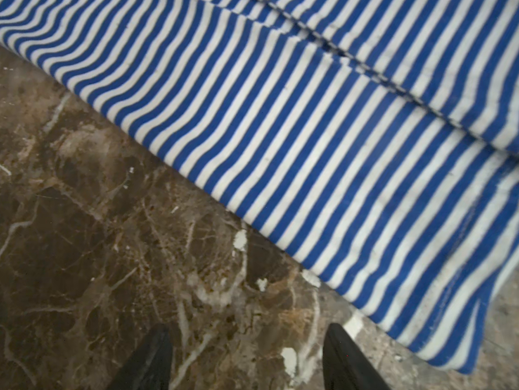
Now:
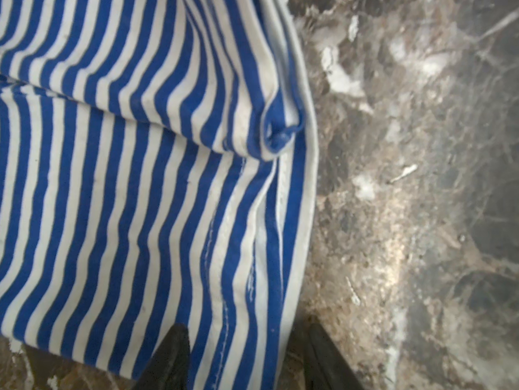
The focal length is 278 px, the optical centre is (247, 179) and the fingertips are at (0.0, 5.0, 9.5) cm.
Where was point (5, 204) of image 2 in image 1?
[281, 134]
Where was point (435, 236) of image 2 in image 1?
out of view
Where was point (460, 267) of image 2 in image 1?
out of view
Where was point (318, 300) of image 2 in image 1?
[511, 297]
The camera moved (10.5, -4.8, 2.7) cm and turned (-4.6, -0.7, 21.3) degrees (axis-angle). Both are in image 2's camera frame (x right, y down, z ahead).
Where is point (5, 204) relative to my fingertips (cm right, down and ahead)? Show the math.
In image 1: (281, 134)
Lens distortion: small
Corrected for the turn = (281, 134) rotated by (4.6, 0.7, -21.3) degrees = (262, 101)
Parallax in x = 262 − 5 = 257 px
Pixels from centre = 262 − 247 = 15 px
Depth = (focal length × move right − pixels from centre × move ahead) / parallax = (278 × 10.5 − 15 × 2.7) / 257 = (2919 − 40.5) / 257 = 2878.5 / 257 = 11.2 cm
Right of the camera = (x − centre x) × depth / focal length = (5 − 247) × 11.2 / 278 = -9.7 cm
Down from the camera = (y − centre y) × depth / focal length = (204 − 179) × 11.2 / 278 = 1.0 cm
From the fingertips = (right, down, depth) − fingertips = (-9.7, 1.0, 11.2) − (0.0, 5.0, 9.5) = (-9.7, -4.0, 1.7) cm
Is that point where the fingertips would close? no
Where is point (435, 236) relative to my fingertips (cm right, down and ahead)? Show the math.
In image 1: out of view, so can't triangulate
Estimated depth ≈ 9.4 cm
Right of the camera = (x − centre x) × depth / focal length = (435 − 247) × 9.4 / 278 = 6.4 cm
Down from the camera = (y − centre y) × depth / focal length = (236 − 179) × 9.4 / 278 = 1.9 cm
From the fingertips = (right, down, depth) − fingertips = (6.4, 1.9, 9.4) − (0.0, 5.0, 9.5) = (6.4, -3.1, -0.1) cm
Is that point where the fingertips would close? no
